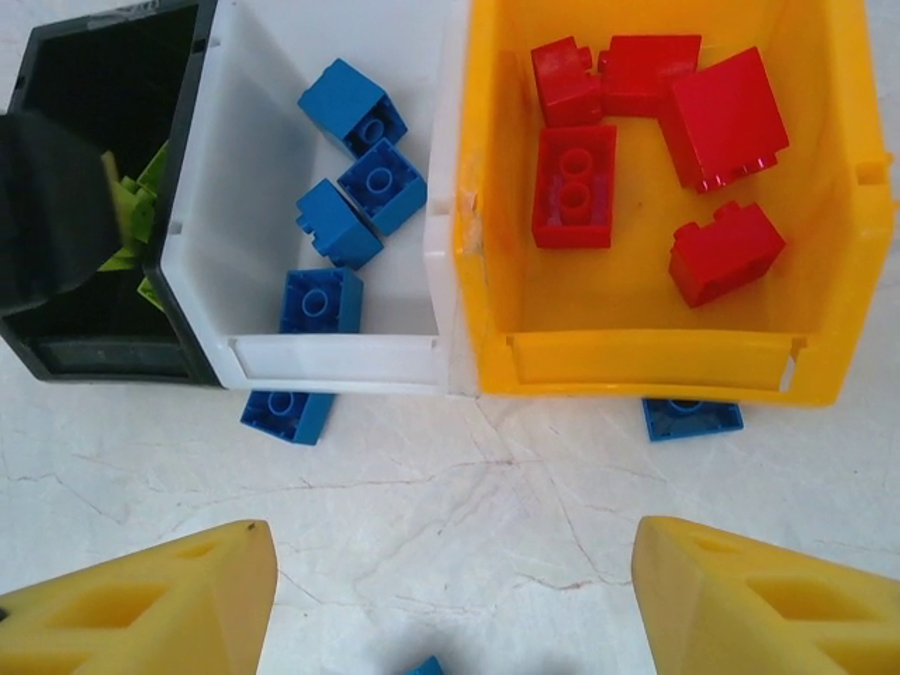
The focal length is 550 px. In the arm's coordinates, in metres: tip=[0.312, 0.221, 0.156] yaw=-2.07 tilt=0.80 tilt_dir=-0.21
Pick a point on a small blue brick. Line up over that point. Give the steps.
Small blue brick: pixel (672, 421)
Going straight down, the gripper lands at: (553, 525)
Offset right in the image ≈ 0.048 m
Offset up in the image ≈ 0.037 m
Image right, in the arm's axes = (cos(yaw), sin(yaw)) = (cos(-2.07), sin(-2.07)) = (-0.479, -0.878)
Image up, in the arm's axes = (-sin(yaw), cos(yaw)) = (0.878, -0.479)
Move = offset right · image right + offset up · image up = 0.048 · (-0.479, -0.878) + 0.037 · (0.878, -0.479) = (0.009, -0.060) m
New position = tip + move = (0.312, 0.221) + (0.009, -0.060) = (0.321, 0.161) m
Distance to move = √(0.009² + (-0.060)²) = 0.061 m
Already lined up (within 0.02 m)? 0.061 ≥ 0.02, so no
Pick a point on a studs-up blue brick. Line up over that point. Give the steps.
Studs-up blue brick: pixel (345, 101)
Going straight down, the gripper lands at: (553, 525)
Offset right in the image ≈ -0.081 m
Offset up in the image ≈ 0.196 m
Image right, in the arm's axes = (cos(yaw), sin(yaw)) = (cos(-2.07), sin(-2.07)) = (-0.479, -0.878)
Image up, in the arm's axes = (-sin(yaw), cos(yaw)) = (0.878, -0.479)
Move = offset right · image right + offset up · image up = -0.081 · (-0.479, -0.878) + 0.196 · (0.878, -0.479) = (0.211, -0.023) m
New position = tip + move = (0.312, 0.221) + (0.211, -0.023) = (0.523, 0.198) m
Distance to move = √(0.211² + (-0.023)²) = 0.212 m
Already lined up (within 0.02 m)? 0.212 ≥ 0.02, so no
